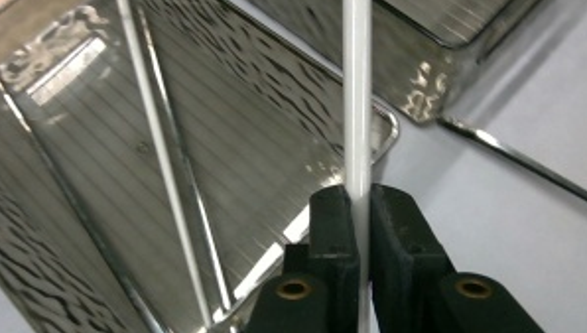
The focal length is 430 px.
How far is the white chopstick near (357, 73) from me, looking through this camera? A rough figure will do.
3 in

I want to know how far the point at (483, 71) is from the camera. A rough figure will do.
10 in

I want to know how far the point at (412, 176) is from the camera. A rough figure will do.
10 in

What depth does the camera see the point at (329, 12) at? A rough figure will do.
10 in

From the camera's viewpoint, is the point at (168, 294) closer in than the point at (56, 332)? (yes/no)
no

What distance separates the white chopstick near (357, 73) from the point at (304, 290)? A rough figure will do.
2 in

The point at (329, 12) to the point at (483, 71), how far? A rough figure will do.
4 in

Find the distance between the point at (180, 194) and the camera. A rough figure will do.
10 in

